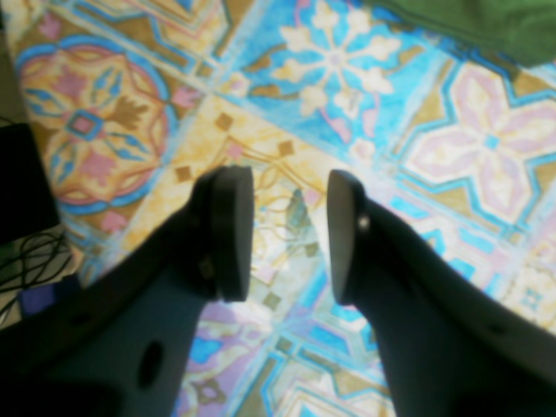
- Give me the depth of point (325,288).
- Approx. 15.1 centimeters.
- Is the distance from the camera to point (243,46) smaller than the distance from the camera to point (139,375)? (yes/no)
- No.
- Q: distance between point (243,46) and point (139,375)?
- Approx. 13.8 centimeters.
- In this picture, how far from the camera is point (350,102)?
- Approx. 14.9 centimeters.
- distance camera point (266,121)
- Approx. 15.0 centimeters.
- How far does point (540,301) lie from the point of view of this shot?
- Approx. 15.1 centimeters.
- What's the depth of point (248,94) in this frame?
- Approx. 14.9 centimeters.
